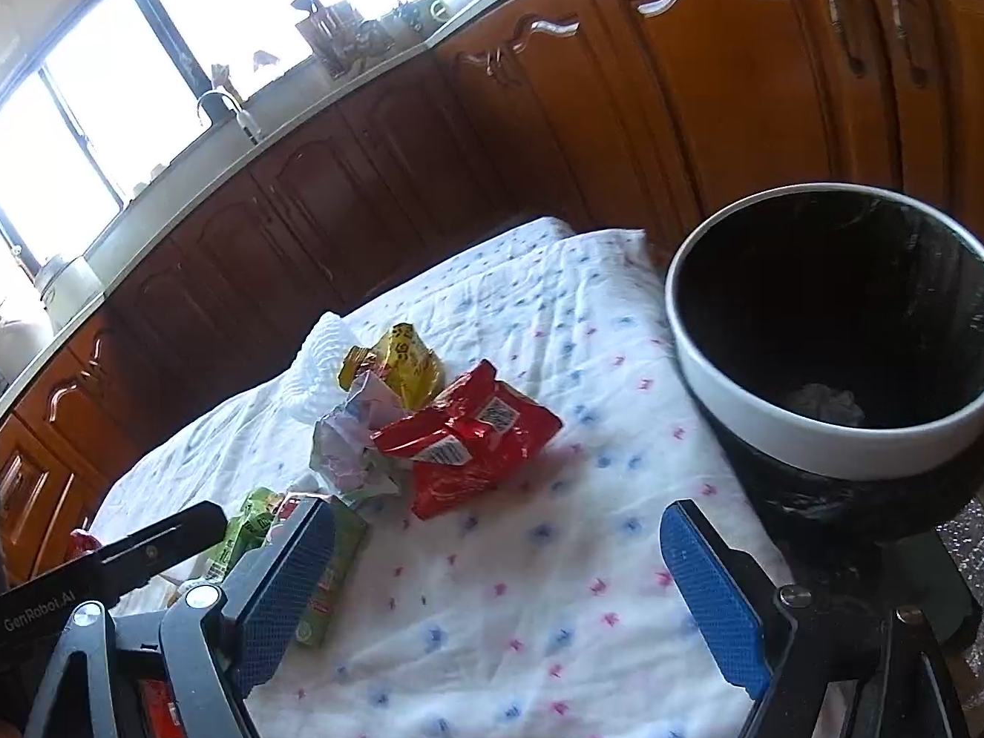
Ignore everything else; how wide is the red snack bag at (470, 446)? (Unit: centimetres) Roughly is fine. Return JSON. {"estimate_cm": 7}
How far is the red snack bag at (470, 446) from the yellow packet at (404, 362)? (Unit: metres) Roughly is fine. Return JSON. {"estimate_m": 0.10}
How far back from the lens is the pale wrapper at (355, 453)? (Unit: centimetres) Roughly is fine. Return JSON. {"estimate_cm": 22}
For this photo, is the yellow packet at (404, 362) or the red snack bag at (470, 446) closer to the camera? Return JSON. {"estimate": "red snack bag"}
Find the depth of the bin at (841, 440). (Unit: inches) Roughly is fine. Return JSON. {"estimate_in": 5}
